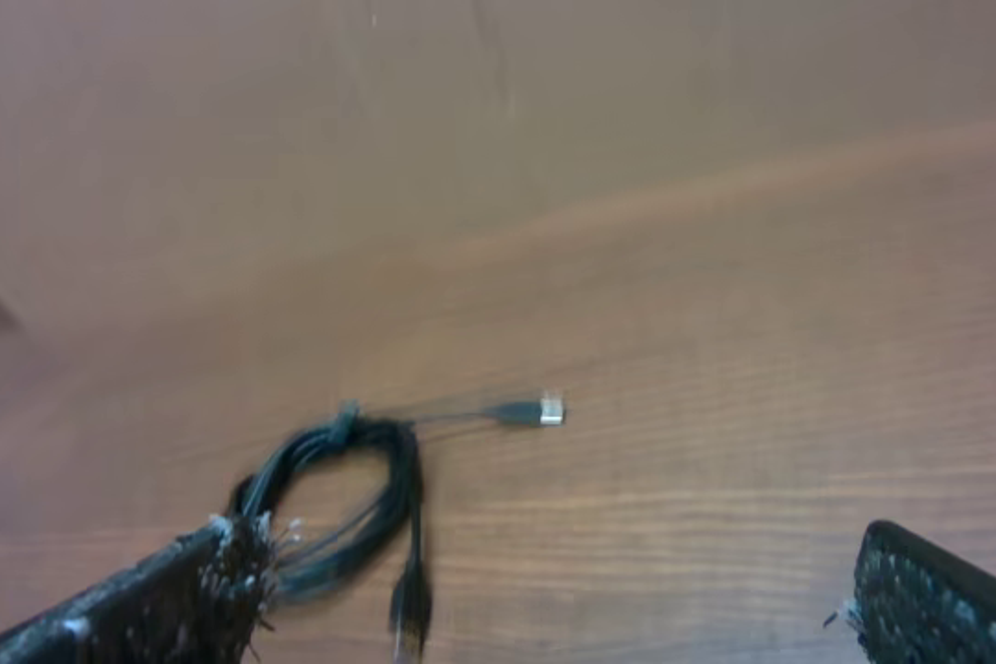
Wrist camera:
**Question:** left or right for the small plug connector near <533, 414>
**Answer:** Left.

**Question:** Estimate how much forward motion is left before the fingertips draw even with the small plug connector near <533, 414>.
**Answer:** About 235 millimetres.

